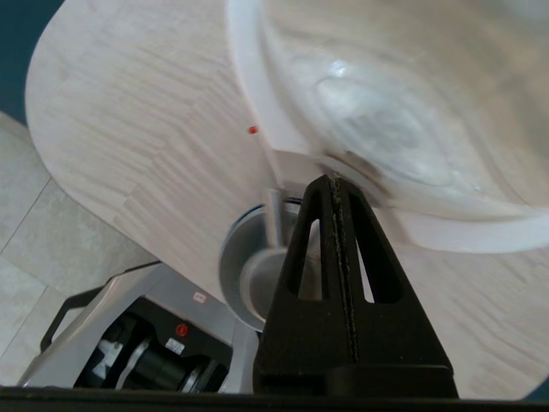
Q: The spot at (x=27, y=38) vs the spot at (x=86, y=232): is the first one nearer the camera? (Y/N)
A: Y
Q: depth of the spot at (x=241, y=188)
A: About 14.4 in
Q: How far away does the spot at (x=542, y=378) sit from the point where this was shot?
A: About 12.7 in
